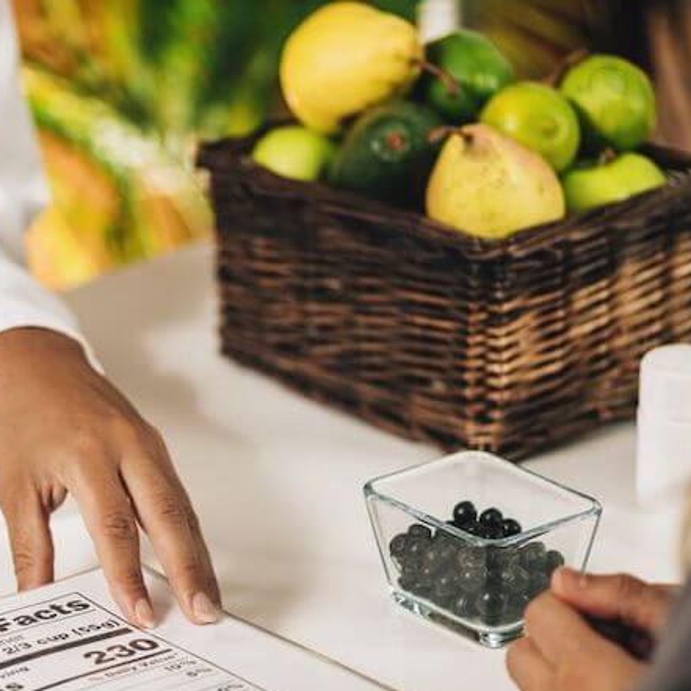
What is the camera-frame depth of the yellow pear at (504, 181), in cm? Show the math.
Edge pixels: (424, 197), (565, 197)
Real size across the view ~ 7.2 cm
Size in pixels = 565 - 424 = 141 px
Focal length ~ 2780 px
Depth = focal length * real size / size in pixels = 2780 * 7.2 / 141 = 142.0 cm
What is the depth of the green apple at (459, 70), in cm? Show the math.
Edge pixels: (491, 40), (427, 104)
Real size across the view ~ 4.9 cm
Size in pixels = sqrt((491 - 427)**2 + (104 - 40)**2) = 91 px
Depth = focal length * real size / size in pixels = 2780 * 4.9 / 91 = 149.7 cm
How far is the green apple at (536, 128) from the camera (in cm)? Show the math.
Edge pixels: (492, 96), (578, 153)
Real size across the view ~ 5.4 cm
Size in pixels = sqrt((578 - 492)**2 + (153 - 96)**2) = 103 px
Depth = focal length * real size / size in pixels = 2780 * 5.4 / 103 = 145.7 cm
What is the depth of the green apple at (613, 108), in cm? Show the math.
Edge pixels: (558, 90), (654, 90)
Real size across the view ~ 5.1 cm
Size in pixels = 654 - 558 = 96 px
Depth = focal length * real size / size in pixels = 2780 * 5.1 / 96 = 147.7 cm
